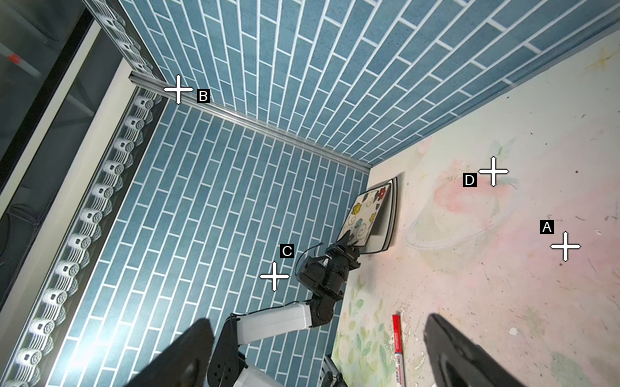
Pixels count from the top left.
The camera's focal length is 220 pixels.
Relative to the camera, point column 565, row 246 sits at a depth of 28.5 cm.
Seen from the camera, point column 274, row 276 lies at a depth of 82.6 cm.
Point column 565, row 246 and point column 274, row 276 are 75.3 cm apart.
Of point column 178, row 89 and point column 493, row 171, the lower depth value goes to point column 493, row 171.
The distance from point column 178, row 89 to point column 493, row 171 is 97.8 cm.
